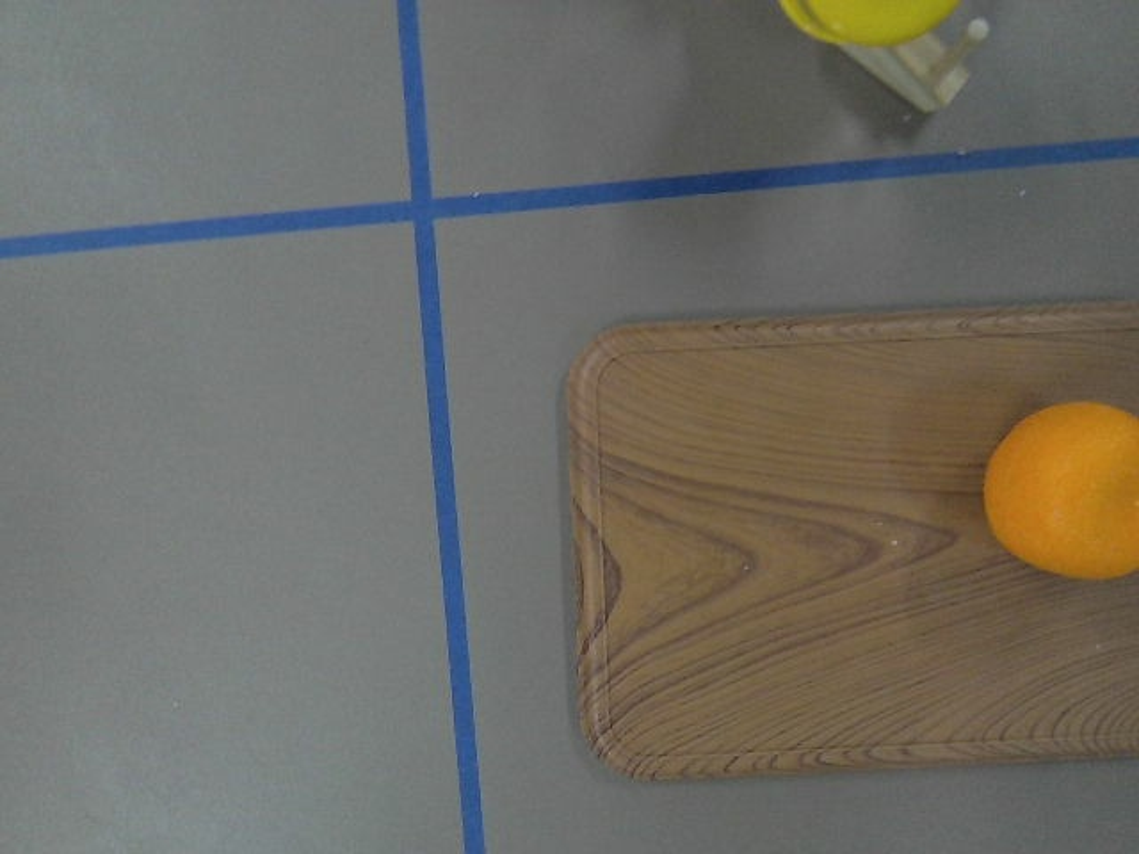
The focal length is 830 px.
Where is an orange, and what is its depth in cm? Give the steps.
Location: (1061, 475)
Endpoints: (1061, 404), (1061, 573)
Size in pixels = 573 - 404 = 169 px
Physical size: about 7.2 cm
Distance from the camera = focal length * physical size / size in pixels = 830 * 7.2 / 169 = 35.4 cm
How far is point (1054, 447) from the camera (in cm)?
34.5
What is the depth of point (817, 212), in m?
0.41
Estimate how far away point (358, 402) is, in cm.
41.0
